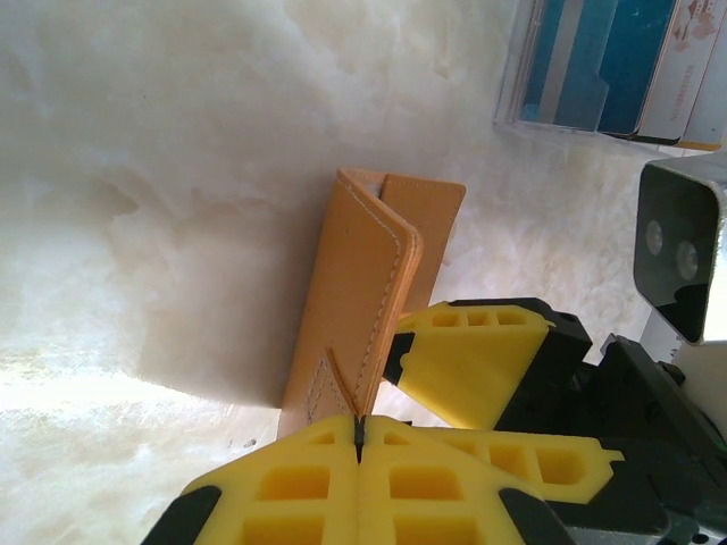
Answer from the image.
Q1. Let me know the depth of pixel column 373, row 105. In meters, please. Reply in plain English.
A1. The photo places pixel column 373, row 105 at a depth of 0.174m.

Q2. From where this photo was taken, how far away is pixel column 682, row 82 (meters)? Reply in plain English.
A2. The camera depth at pixel column 682, row 82 is 0.227m.

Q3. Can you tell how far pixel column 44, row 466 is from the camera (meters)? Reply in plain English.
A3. The depth of pixel column 44, row 466 is 0.129m.

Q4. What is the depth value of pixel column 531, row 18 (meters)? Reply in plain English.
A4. Pixel column 531, row 18 has a depth from the camera of 0.222m.

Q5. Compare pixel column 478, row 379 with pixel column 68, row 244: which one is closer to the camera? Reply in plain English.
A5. Comparing pixel column 478, row 379 and pixel column 68, row 244, the smaller distance from the camera belongs to pixel column 68, row 244.

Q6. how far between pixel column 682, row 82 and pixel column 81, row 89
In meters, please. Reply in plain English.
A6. Pixel column 81, row 89 lies at a distance from pixel column 682, row 82 of about 0.269m.

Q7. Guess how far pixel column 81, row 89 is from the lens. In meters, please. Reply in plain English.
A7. The camera sees pixel column 81, row 89 at a depth of 0.109m.

